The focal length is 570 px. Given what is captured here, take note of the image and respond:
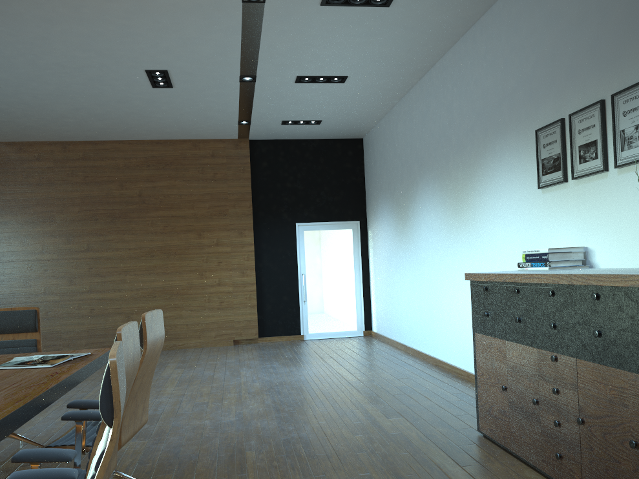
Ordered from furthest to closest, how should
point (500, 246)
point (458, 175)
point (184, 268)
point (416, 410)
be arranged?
point (184, 268) → point (458, 175) → point (500, 246) → point (416, 410)

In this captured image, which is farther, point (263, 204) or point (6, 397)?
point (263, 204)

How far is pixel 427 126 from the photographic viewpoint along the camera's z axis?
736 cm

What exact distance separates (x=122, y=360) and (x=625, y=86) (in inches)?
137

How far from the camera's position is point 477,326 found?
168 inches

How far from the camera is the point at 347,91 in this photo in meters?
7.92

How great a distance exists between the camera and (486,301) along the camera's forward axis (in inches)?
162

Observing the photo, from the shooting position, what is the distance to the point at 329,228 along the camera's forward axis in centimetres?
1066

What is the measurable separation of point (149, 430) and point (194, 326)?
17.5ft

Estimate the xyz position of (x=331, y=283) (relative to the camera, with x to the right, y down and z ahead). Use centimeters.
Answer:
(23, 81, 1064)

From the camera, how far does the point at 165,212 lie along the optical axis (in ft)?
33.2

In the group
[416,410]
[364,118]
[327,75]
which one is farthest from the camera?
[364,118]

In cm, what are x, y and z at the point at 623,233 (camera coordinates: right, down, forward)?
(198, -4, 375)

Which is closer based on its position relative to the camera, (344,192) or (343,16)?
(343,16)

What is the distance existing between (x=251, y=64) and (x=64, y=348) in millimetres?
6086

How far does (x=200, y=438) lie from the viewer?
14.8 ft

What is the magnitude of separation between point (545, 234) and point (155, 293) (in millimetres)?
7212

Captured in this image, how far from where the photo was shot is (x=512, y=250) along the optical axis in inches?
206

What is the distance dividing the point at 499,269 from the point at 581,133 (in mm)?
1714

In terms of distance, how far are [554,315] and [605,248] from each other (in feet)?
3.28

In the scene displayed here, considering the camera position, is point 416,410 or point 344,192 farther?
point 344,192

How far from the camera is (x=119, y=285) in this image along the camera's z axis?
9.95m

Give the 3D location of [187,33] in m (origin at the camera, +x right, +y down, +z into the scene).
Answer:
(-1.31, -2.04, 5.78)
